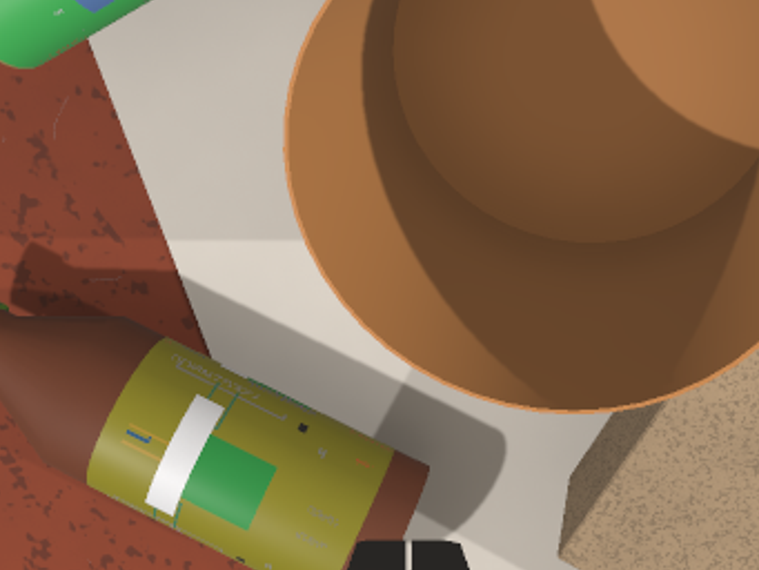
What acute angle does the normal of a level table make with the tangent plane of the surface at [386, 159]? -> Approx. 1°.
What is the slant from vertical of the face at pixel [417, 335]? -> Approx. 0°.
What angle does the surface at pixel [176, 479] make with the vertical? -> Approx. 77°.
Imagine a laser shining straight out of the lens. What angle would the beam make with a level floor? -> Approx. 61°.
